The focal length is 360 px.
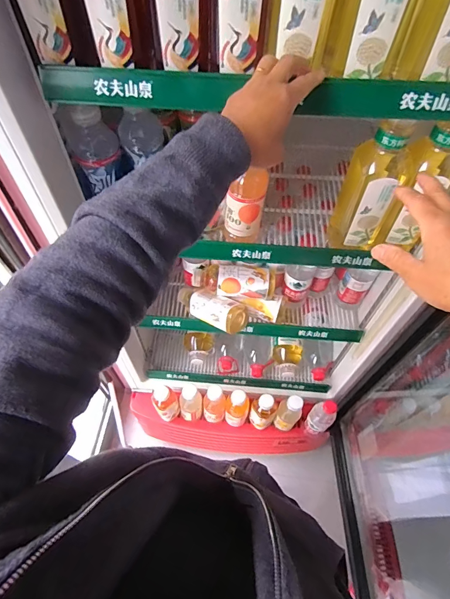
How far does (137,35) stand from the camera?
0.39 m

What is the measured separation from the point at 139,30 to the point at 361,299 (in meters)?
0.72

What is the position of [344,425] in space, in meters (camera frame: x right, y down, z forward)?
(0.342, 0.363, 1.039)

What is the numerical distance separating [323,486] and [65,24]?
1356 mm

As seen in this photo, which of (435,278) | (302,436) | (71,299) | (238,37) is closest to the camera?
(71,299)

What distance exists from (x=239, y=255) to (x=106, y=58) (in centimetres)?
34.0

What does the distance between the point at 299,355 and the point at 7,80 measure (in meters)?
0.93

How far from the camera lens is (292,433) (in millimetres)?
1139

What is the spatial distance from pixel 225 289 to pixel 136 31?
49.9cm

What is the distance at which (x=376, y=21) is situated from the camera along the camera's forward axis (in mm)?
368

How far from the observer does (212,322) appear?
798 millimetres

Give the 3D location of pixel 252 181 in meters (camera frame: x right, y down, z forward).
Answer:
(0.042, -0.179, 0.561)

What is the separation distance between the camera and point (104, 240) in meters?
0.26

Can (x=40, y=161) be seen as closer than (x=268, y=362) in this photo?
Yes

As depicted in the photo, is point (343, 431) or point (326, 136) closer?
point (326, 136)

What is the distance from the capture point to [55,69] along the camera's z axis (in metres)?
0.42

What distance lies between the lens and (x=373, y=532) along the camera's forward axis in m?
0.94

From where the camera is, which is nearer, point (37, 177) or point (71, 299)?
point (71, 299)

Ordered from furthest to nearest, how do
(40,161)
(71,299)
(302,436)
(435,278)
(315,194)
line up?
(302,436)
(315,194)
(40,161)
(435,278)
(71,299)

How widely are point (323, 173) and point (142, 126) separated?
0.41 m

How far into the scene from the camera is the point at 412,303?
0.66 m

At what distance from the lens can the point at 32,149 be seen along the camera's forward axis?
44.6 cm

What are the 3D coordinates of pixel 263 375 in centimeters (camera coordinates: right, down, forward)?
(11.8, 23.3, 110.5)
